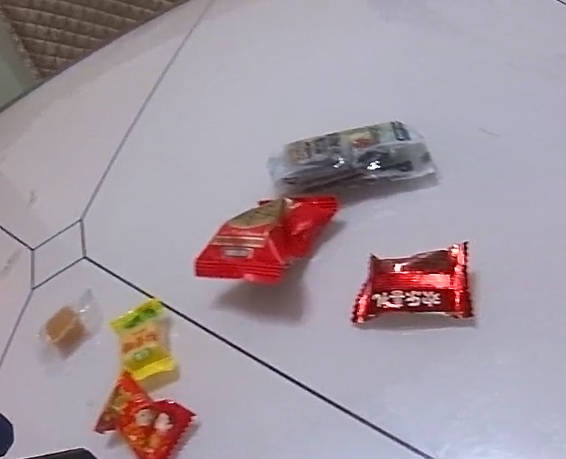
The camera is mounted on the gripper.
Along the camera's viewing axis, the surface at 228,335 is 295 mm out.
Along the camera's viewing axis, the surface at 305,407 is 251 mm out.
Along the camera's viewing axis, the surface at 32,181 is 504 mm out.
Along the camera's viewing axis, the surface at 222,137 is 426 mm out.
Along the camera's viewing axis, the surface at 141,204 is 406 mm out.
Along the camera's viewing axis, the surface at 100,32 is 1211 mm out.
